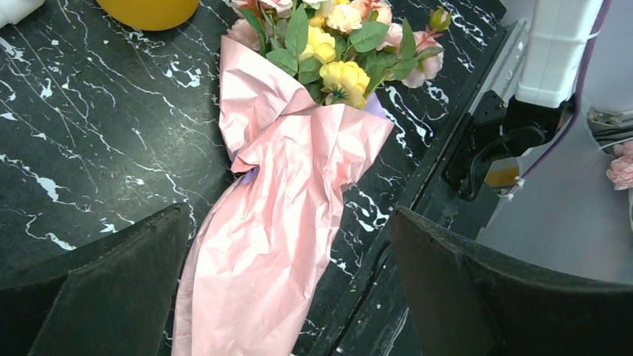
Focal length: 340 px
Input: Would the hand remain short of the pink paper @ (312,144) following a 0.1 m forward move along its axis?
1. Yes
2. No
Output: 1
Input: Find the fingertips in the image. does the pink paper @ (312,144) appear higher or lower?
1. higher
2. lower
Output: 1
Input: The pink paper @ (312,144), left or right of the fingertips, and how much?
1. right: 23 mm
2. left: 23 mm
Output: 1
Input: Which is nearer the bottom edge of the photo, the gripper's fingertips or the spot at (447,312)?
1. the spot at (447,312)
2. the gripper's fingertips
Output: 1
